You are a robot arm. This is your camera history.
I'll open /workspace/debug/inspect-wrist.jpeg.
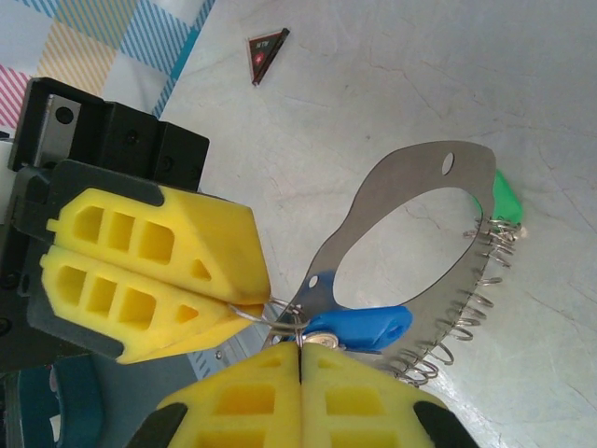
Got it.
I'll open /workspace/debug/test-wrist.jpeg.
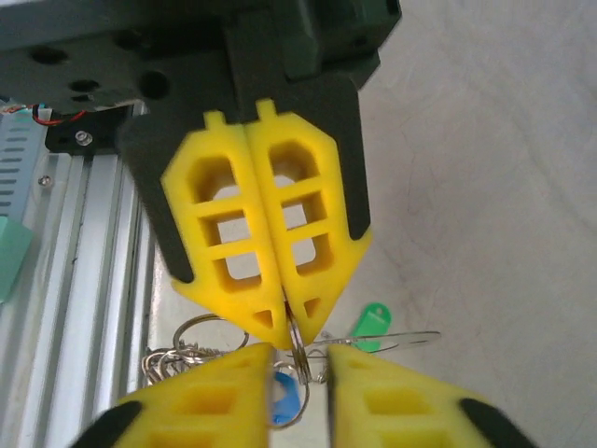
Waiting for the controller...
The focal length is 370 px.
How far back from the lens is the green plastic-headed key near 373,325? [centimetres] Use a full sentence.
The green plastic-headed key near 373,325 has a depth from the camera of 28 centimetres.
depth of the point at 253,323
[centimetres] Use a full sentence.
Relative to the camera, the point at 253,323 sits at a depth of 9 centimetres.
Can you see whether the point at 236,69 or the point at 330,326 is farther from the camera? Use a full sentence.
Measured from the camera, the farther of the point at 236,69 and the point at 330,326 is the point at 330,326.
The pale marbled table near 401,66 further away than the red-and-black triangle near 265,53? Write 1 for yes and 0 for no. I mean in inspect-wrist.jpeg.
0
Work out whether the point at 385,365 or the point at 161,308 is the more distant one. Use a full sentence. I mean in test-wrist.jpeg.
Of the point at 385,365 and the point at 161,308, the one with the larger depth is the point at 161,308.
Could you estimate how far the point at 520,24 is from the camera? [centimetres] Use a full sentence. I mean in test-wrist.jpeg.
From the lens, the point at 520,24 is about 42 centimetres away.
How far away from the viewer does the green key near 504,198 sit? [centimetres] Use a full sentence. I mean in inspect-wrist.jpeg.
The z-distance from the camera to the green key near 504,198 is 23 centimetres.
